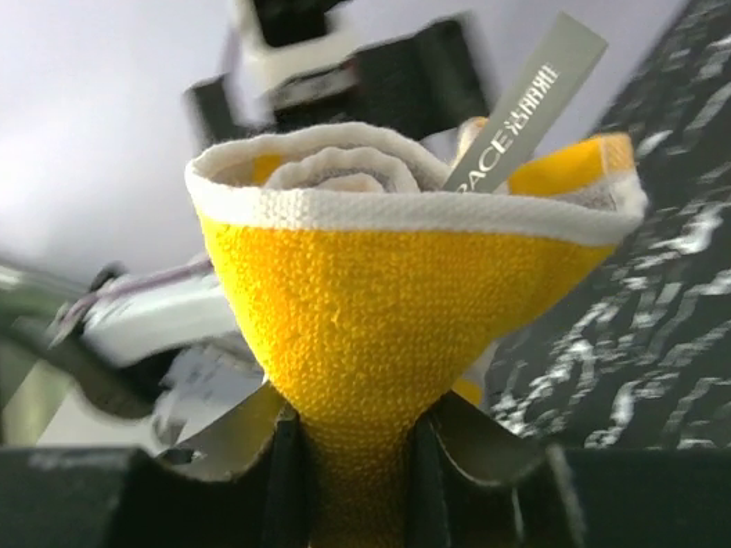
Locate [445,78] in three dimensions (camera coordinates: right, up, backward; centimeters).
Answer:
(3.7, 9.1, -25.3)

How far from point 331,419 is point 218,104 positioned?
191 mm

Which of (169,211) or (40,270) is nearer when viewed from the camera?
(169,211)

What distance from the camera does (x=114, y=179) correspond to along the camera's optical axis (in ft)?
2.448

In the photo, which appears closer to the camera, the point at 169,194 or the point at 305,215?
the point at 305,215

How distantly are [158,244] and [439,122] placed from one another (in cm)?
65.0

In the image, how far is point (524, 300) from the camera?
91 mm

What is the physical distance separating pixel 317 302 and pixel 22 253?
945 millimetres

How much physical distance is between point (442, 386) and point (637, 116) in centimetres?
52.3

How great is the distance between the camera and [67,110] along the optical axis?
26.92 inches

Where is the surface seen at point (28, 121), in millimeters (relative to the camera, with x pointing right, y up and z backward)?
(-441, 200, -701)

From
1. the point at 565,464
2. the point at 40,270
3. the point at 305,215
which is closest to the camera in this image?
the point at 565,464

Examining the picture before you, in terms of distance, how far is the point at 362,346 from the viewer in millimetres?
88

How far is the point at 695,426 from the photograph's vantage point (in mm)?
344

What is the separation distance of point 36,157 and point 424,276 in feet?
2.675

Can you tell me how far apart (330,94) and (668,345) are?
0.298 metres

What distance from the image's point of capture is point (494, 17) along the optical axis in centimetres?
57.8

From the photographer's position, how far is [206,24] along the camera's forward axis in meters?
0.600

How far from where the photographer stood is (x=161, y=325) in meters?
0.435

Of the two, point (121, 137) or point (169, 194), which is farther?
point (169, 194)

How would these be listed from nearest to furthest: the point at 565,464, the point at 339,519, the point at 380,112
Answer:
the point at 565,464 < the point at 339,519 < the point at 380,112

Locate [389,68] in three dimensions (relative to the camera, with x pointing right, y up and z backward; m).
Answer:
(0.012, 0.101, -0.267)

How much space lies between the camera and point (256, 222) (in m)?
0.082
